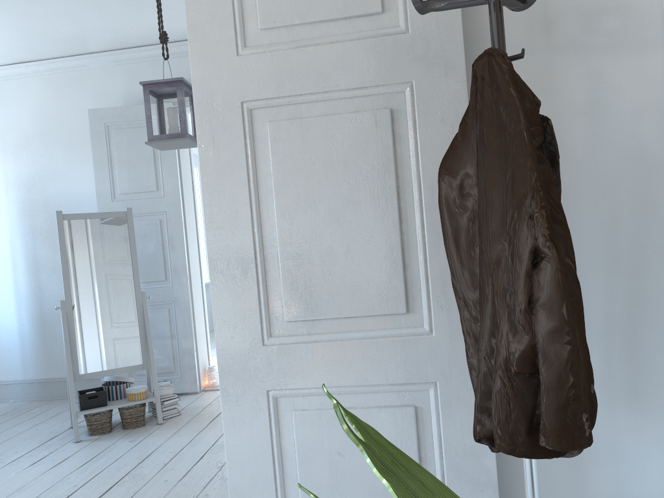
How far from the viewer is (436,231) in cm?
137

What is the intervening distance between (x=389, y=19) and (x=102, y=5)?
3135mm

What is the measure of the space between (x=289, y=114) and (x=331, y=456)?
2.78 feet

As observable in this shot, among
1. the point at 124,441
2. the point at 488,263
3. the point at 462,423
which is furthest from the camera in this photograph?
the point at 124,441

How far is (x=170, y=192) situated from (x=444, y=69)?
360 cm

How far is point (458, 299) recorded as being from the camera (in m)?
1.07

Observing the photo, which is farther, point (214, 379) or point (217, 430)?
point (214, 379)

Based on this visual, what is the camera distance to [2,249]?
4.92 meters

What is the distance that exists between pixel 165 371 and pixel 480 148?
4.10 m

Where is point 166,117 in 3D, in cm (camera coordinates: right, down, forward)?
(-85, -73, 294)

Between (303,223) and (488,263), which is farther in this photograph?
(303,223)

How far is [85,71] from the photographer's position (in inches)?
187

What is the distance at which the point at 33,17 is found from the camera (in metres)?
3.88

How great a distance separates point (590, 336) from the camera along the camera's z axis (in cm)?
141

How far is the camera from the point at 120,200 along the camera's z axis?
15.0ft

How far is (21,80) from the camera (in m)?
4.83

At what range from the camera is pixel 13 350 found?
194 inches

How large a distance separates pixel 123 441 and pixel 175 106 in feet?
6.85

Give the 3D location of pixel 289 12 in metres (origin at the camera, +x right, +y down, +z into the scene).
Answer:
(-0.10, -0.60, 1.39)

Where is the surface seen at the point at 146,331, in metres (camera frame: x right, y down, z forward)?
(-1.28, 0.50, 3.99)

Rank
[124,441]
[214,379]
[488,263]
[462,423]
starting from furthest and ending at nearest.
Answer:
[214,379], [124,441], [462,423], [488,263]

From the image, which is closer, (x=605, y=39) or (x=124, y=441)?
(x=605, y=39)

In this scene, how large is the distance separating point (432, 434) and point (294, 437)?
34cm
